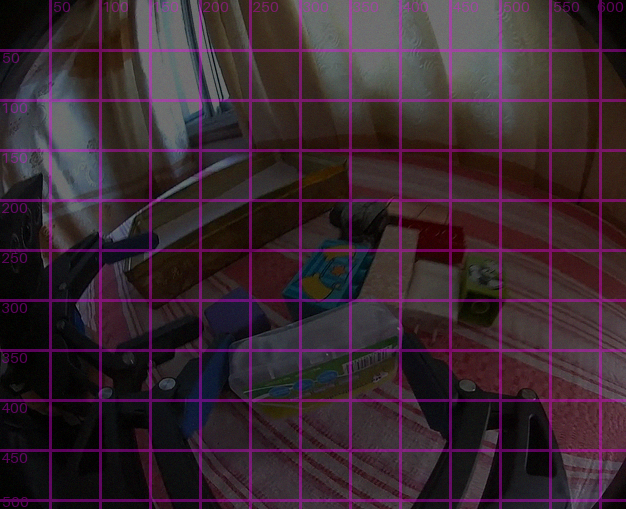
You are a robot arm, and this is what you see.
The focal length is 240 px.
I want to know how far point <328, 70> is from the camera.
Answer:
I'd say 340 mm.
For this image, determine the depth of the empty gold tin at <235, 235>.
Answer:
228 mm from the camera.
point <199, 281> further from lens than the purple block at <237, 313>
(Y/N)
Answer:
Y
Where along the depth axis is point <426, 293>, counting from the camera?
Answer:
145 mm.
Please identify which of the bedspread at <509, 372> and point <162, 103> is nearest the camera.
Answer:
The bedspread at <509, 372>, by the look of it.
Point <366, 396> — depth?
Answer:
123 mm.
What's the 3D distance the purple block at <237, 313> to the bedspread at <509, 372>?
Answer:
roughly 192 mm
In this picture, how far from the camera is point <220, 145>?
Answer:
It's 779 mm away.
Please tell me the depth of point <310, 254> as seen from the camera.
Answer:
228 mm, roughly.
